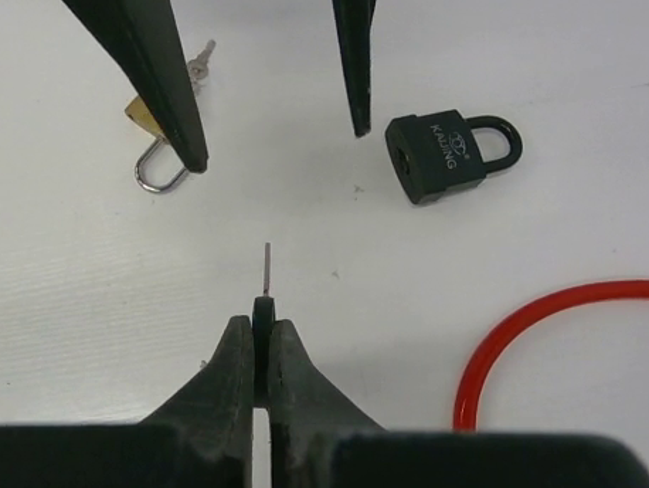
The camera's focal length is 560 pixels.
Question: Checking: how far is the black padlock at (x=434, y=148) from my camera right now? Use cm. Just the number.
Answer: 34.9

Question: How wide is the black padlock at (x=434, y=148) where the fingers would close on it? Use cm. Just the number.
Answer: 5.3

